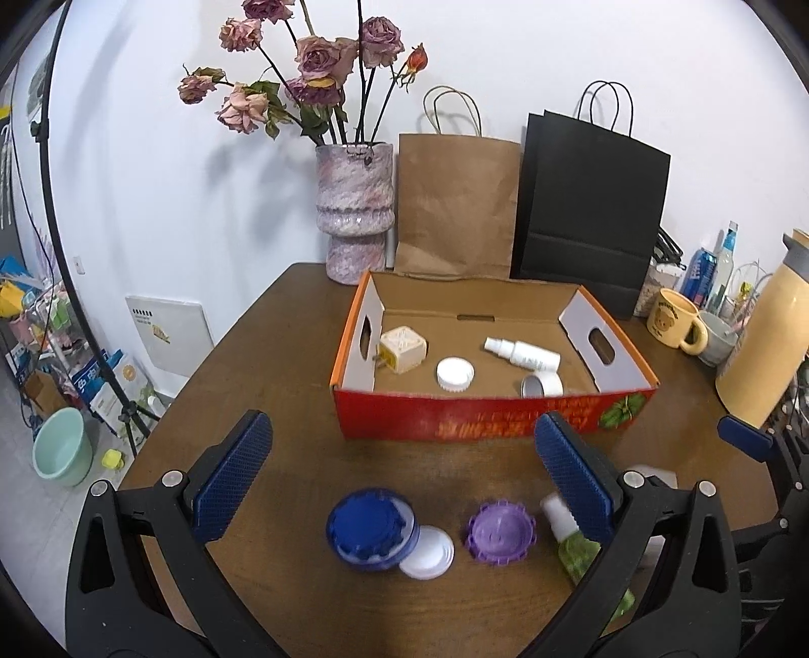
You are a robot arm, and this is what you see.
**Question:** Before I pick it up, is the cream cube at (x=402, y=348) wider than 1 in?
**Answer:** yes

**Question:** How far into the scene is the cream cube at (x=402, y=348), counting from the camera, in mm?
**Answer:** 341 mm

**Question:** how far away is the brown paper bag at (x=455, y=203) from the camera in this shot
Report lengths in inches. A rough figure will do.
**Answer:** 19 in

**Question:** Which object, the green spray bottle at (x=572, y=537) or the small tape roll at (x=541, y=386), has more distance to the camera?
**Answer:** the small tape roll

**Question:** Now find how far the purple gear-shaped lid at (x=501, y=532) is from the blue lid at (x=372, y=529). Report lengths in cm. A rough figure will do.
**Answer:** 10 cm

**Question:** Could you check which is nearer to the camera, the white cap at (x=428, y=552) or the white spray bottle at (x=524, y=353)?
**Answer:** the white cap

